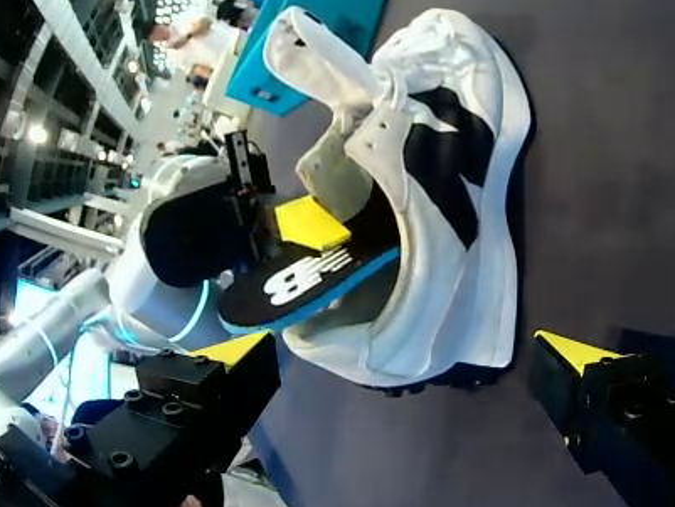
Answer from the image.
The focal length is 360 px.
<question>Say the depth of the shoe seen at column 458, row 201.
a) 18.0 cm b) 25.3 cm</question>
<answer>a) 18.0 cm</answer>
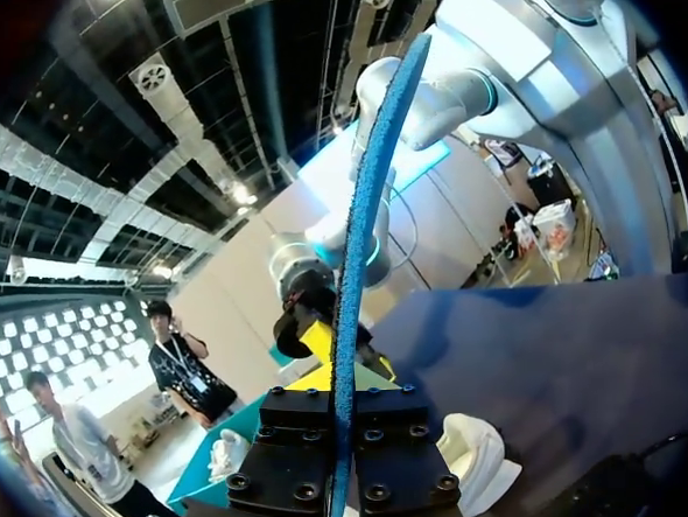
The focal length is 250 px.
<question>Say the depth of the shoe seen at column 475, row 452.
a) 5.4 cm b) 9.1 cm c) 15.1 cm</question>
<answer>c) 15.1 cm</answer>
